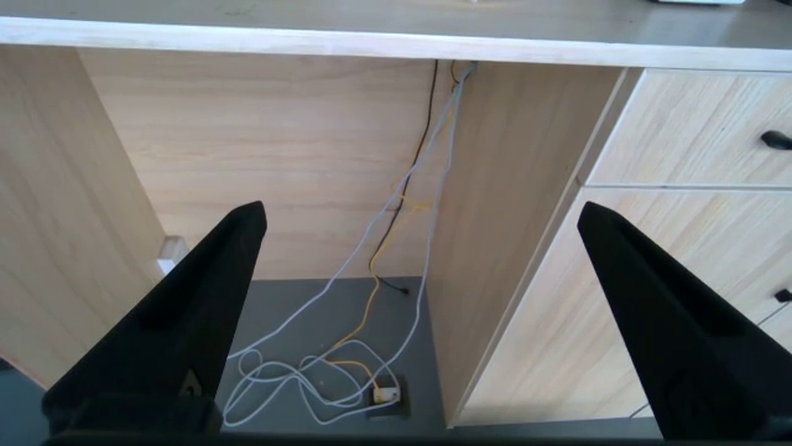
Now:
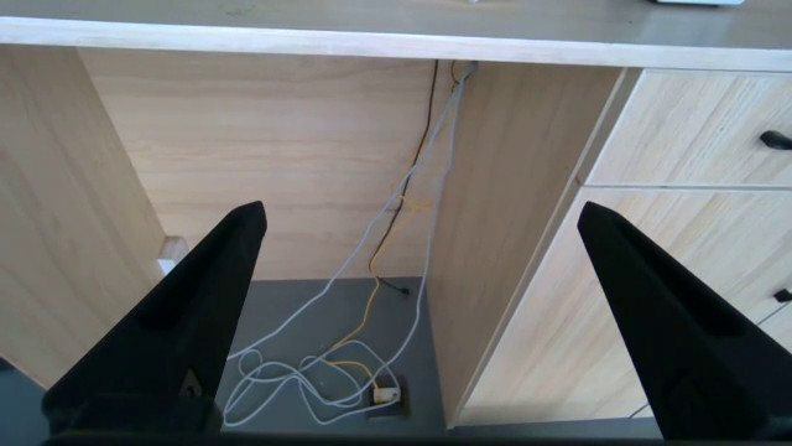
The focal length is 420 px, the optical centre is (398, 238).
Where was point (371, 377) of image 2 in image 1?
[371, 377]
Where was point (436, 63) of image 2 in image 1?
[435, 63]
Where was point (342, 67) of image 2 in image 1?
[341, 67]
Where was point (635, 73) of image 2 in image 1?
[636, 73]
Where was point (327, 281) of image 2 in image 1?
[327, 281]
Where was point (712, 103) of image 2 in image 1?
[713, 103]
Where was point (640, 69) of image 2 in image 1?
[641, 69]
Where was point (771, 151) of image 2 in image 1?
[772, 151]
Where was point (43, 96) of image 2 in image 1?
[43, 95]
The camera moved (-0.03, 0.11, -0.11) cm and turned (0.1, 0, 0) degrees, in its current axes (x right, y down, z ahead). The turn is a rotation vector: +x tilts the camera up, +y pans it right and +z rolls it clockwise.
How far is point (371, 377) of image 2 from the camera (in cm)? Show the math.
Match in image 1: (371, 377)
Lens distortion: small
Without the rotation = (371, 377) rotated by (-0.1, 0, 0) degrees = (371, 378)
Disparity in y = 378 - 377 = 1 px, too small to triangulate
Depth by eye: about 110.0 cm
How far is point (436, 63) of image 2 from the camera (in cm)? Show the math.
Match in image 1: (435, 63)
Lens distortion: small
Without the rotation = (435, 63) rotated by (-0.1, 0, 0) degrees = (435, 64)
Disparity in x = 435 - 436 = -1 px, too small to triangulate
Depth by eye: about 80.7 cm
